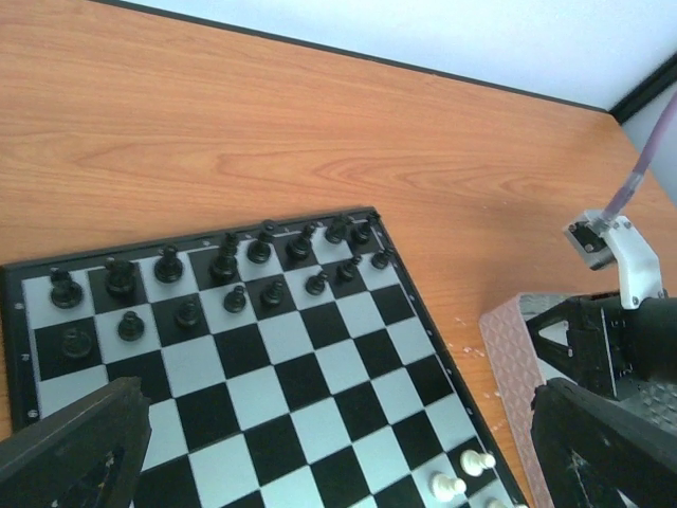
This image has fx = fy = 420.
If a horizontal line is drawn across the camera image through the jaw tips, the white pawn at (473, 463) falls below it.
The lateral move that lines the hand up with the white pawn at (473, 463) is 92 mm right.
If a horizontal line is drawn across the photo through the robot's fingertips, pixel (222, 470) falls below it.
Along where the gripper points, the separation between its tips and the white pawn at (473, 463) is 125 mm.
